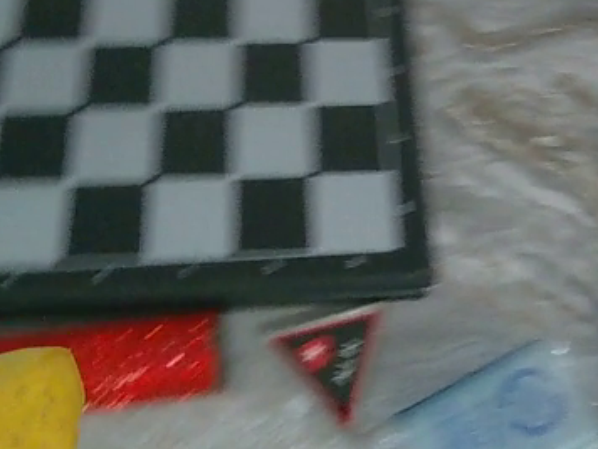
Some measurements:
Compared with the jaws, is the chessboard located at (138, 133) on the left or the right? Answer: left
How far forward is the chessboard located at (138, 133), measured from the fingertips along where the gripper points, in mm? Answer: about 233 mm
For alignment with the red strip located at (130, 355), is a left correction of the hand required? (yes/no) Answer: yes
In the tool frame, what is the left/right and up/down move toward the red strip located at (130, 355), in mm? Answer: 124 mm to the left, 147 mm down
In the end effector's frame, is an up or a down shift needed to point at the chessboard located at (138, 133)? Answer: down
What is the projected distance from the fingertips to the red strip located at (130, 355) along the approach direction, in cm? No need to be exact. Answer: about 15 cm
